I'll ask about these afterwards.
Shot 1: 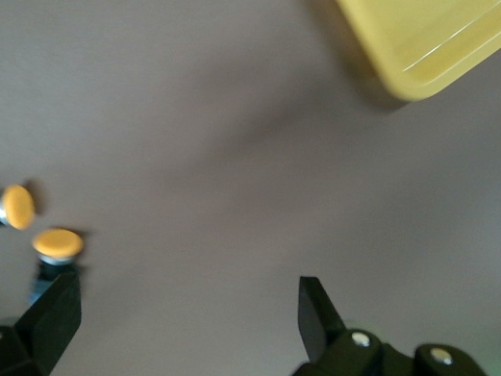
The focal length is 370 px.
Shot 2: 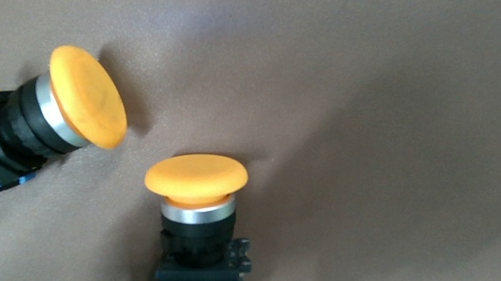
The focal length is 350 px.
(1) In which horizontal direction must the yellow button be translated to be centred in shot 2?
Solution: Right
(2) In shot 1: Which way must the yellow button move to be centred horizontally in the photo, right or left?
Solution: Right
